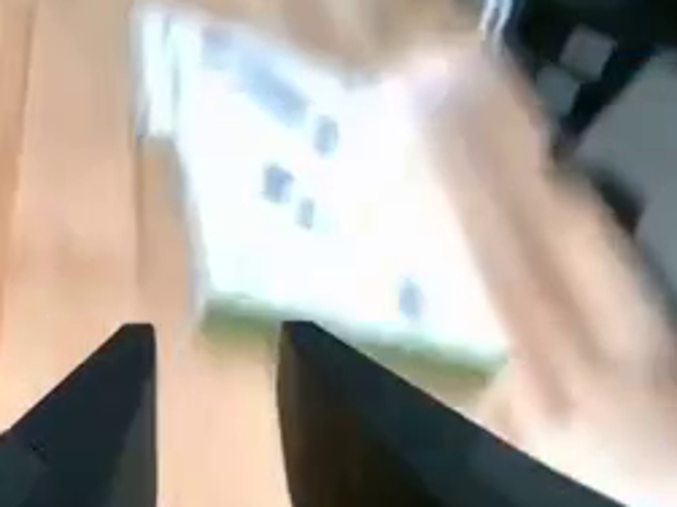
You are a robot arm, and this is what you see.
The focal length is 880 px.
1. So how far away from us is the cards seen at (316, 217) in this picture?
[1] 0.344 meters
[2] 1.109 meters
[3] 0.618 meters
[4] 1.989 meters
1
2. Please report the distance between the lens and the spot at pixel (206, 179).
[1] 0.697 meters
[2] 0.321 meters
2
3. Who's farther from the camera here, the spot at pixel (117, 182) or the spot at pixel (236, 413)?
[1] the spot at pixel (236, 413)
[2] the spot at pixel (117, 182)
2
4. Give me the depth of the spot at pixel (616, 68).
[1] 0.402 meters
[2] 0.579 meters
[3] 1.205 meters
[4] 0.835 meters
4
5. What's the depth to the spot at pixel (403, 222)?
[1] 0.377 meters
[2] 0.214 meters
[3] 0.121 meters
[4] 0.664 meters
1
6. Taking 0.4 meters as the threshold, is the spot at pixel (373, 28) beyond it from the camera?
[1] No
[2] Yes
2
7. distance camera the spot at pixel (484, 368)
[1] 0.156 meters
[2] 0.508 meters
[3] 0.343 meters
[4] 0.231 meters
3
